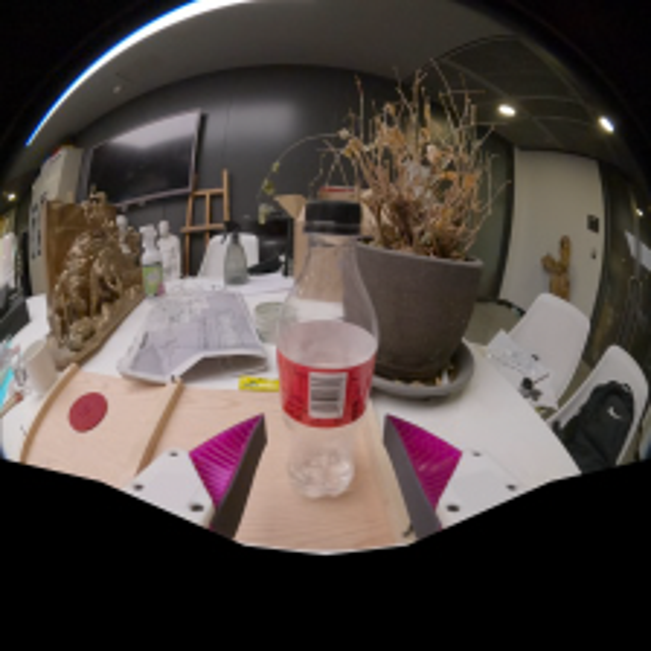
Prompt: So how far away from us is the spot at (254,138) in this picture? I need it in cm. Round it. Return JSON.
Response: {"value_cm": 175}

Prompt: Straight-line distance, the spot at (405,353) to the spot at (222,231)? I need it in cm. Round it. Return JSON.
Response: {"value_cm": 221}

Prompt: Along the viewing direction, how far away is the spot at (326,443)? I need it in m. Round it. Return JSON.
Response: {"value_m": 0.16}

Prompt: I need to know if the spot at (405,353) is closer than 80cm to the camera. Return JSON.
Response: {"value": true}

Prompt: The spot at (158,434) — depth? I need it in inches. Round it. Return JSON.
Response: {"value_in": 9}

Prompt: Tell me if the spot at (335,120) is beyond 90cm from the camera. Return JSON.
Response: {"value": true}

